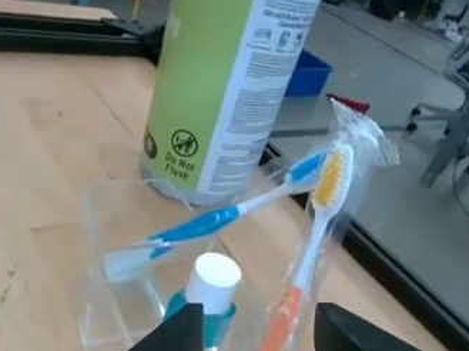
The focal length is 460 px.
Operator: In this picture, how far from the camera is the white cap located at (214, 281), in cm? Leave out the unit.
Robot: 20.8
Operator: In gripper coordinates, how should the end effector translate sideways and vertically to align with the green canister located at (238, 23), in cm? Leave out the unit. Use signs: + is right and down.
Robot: [0.5, -8.5]
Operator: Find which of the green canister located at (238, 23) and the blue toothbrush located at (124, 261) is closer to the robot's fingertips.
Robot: blue toothbrush
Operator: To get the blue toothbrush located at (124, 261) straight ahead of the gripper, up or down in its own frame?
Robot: down
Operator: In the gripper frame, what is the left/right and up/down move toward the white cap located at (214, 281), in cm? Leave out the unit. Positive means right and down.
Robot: [-1.1, 3.4]
